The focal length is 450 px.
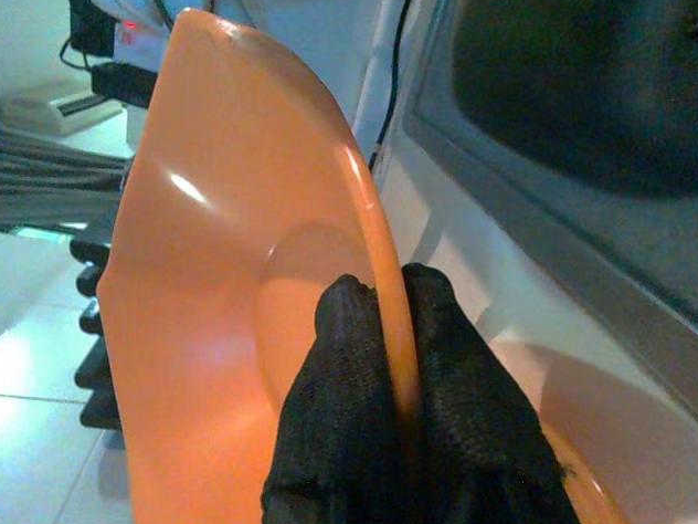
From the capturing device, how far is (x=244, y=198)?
7.28 inches

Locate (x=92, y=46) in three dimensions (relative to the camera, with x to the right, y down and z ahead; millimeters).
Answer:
(-280, -235, 480)

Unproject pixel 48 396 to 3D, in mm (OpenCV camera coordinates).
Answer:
(-580, 259, 847)

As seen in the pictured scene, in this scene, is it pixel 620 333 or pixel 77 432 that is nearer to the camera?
pixel 620 333

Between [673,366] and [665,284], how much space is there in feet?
0.079

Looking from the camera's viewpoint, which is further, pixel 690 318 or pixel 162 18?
pixel 162 18

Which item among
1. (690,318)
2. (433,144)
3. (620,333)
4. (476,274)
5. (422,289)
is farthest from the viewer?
(433,144)

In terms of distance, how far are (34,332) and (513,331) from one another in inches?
42.98

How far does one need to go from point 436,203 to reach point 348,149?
0.834 ft

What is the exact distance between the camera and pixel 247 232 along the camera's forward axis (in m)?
0.197

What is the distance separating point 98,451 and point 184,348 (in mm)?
734

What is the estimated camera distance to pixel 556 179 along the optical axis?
198 millimetres

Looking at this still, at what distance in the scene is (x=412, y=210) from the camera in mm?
382

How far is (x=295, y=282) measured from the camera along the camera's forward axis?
18.1 cm

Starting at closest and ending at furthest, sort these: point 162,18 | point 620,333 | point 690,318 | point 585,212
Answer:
point 690,318
point 620,333
point 585,212
point 162,18

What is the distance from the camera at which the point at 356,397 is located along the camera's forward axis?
0.197 feet

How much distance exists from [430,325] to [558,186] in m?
0.154

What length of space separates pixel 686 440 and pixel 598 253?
6.5 cm

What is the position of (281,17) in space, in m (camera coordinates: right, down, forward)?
(-0.067, -0.242, 0.436)

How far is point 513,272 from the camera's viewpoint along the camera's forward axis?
0.213 m

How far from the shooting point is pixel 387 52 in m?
0.461

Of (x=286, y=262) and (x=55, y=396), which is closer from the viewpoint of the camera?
(x=286, y=262)

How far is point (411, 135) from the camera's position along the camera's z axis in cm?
40.6
